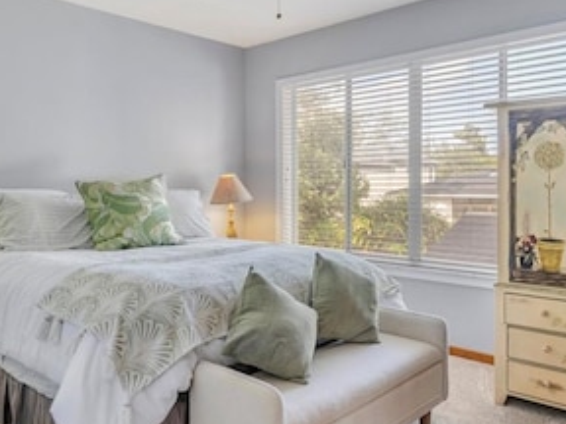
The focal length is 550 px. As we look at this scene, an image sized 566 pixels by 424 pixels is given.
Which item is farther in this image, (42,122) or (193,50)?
(193,50)

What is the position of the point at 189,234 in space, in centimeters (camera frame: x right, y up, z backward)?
(-67, -16, -397)

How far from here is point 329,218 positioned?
4.61m

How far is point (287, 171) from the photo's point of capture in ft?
16.2

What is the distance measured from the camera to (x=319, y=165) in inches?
184

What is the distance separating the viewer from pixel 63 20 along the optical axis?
3889 mm

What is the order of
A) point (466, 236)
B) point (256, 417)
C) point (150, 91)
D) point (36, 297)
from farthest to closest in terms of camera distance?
1. point (150, 91)
2. point (466, 236)
3. point (36, 297)
4. point (256, 417)

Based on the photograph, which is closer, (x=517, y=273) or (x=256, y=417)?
(x=256, y=417)

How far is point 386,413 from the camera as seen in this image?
2.21 m

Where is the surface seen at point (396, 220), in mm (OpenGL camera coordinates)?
(868, -63, -4125)

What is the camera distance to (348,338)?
2.46 metres

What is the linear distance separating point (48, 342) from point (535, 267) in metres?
2.35

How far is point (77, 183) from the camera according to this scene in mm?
3688

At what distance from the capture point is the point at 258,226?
5.15 meters

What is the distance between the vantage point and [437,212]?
3843 mm

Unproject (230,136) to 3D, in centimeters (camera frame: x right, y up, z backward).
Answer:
(-48, 71, -510)

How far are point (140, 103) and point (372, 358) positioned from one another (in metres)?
2.97

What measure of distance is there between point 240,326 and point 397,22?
9.36ft

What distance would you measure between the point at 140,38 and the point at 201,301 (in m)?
2.94

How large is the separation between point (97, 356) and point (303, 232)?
9.72 feet

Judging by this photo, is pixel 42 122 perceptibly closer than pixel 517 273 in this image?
No

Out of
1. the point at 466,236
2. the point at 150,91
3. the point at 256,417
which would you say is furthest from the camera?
the point at 150,91

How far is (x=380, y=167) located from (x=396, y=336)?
1.86 m
